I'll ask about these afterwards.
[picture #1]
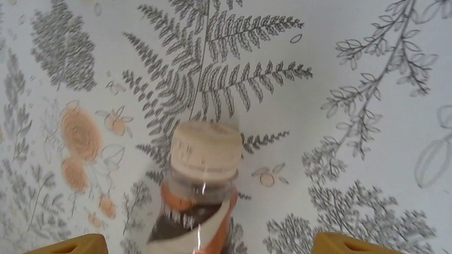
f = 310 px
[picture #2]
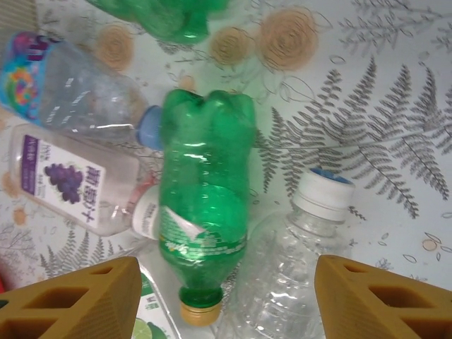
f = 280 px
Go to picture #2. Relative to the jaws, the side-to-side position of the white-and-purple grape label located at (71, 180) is 126 mm to the left.
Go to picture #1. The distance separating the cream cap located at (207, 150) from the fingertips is 46 mm.
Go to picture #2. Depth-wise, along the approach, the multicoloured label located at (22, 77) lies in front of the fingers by 149 mm.
